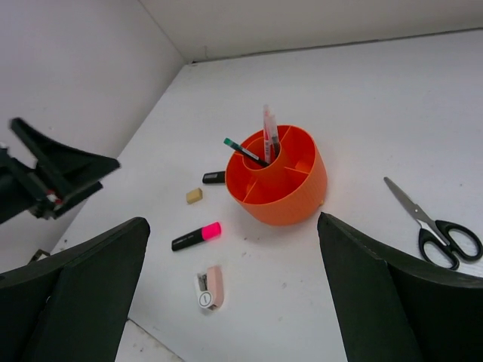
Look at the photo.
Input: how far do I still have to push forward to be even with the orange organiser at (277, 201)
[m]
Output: 0.16
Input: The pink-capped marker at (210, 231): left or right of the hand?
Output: left
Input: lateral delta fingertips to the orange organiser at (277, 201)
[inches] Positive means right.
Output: 2
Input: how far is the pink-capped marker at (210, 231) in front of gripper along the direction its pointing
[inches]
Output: 8
